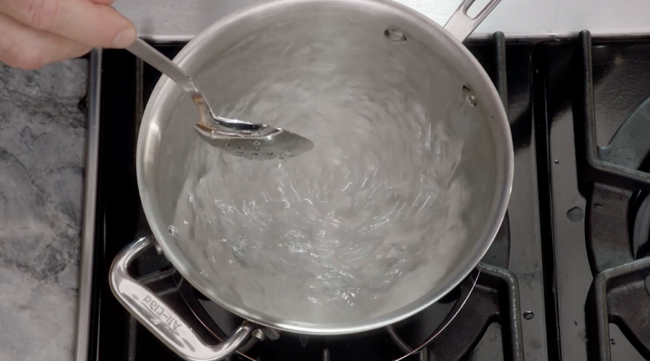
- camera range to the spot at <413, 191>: 0.58 m
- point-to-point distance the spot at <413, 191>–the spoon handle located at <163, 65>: 0.20 m
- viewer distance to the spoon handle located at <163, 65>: 0.48 m
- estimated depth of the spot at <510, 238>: 0.54 m
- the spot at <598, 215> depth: 0.54 m
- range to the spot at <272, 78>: 0.58 m
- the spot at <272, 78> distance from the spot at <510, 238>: 0.19 m
